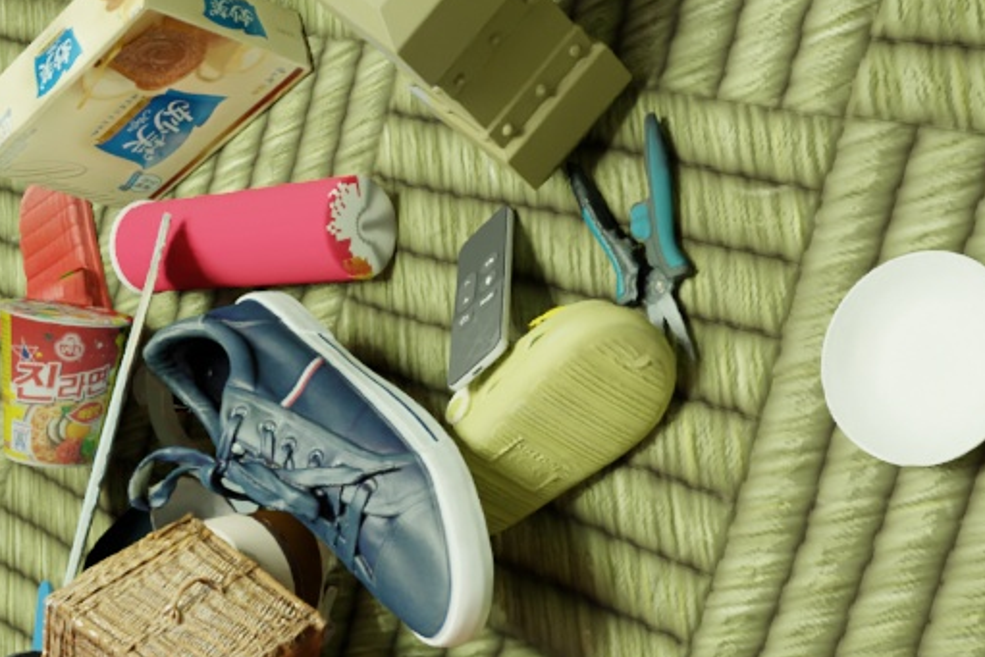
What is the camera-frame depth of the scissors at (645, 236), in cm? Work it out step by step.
Opposite edges: (649, 113), (691, 355)
Actual size across the line of sight ≈ 13.9 cm
Size in pixels = √((691 − 649)² + (355 − 113)²) = 246 px
Focal length ≈ 1770 px
Distance = focal length × actual size ÷ size in pixels = 1770 × 13.9 ÷ 246 = 100.0 cm
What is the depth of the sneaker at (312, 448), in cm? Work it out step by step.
Opposite edges: (145, 361), (488, 535)
Actual size across the line of sight ≈ 22.0 cm
Size in pixels = √((488 − 145)² + (535 − 361)²) = 385 px
Distance = focal length × actual size ÷ size in pixels = 1770 × 22.0 ÷ 385 = 101.1 cm
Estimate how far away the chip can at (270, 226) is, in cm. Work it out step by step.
Opposite edges: (107, 251), (396, 224)
Actual size across the line of sight ≈ 19.8 cm
Size in pixels = √((396 − 107)² + (251 − 224)²) = 290 px
Distance = focal length × actual size ÷ size in pixels = 1770 × 19.8 ÷ 290 = 120.8 cm
